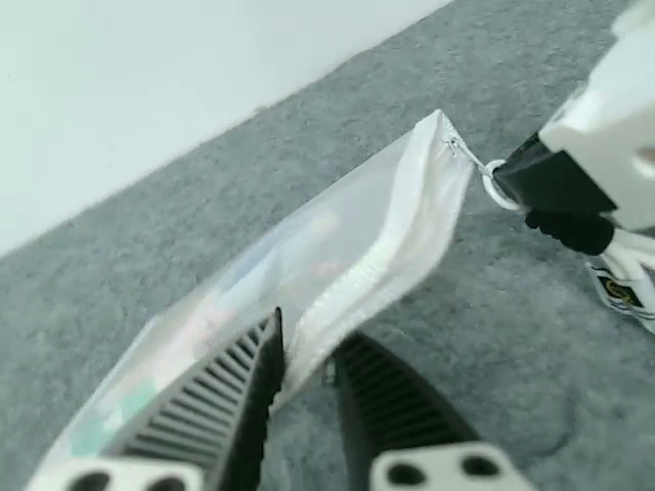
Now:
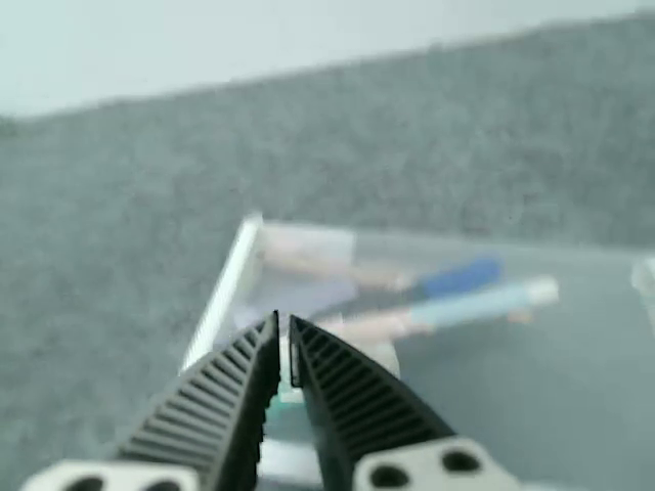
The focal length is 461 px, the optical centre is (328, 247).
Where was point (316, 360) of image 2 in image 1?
on the gripper
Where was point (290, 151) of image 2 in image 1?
[157, 270]
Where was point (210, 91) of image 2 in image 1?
[65, 236]
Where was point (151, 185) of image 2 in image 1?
[34, 358]
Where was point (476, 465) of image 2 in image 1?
on the gripper
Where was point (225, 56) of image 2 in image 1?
[67, 200]
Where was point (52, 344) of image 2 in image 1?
out of view
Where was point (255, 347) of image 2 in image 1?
on the gripper
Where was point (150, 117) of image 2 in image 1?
[14, 285]
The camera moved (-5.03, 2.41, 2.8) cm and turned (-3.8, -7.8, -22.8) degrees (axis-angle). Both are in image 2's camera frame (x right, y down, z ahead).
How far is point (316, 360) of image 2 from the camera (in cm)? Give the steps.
Match in image 1: it moves with the camera, so can't triangulate
Depth by eye ~ 10.8 cm
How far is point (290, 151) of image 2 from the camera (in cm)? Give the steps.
Match in image 1: (157, 270)
Lens distortion: small
Without the rotation = (157, 270) rotated by (3.8, 7.8, 22.8) degrees = (234, 186)
Parallax in x = 234 - 290 = -56 px
Pixels from centre = 234 - 328 = -94 px
Depth = (focal length * move right - pixels from centre * move ahead) / parallax = (461 * (-5.03) - (-94) * 2.8) / (-56) = (-2318.83 - (-263.2)) / (-56) = -2055.63 / (-56) = 36.7 cm
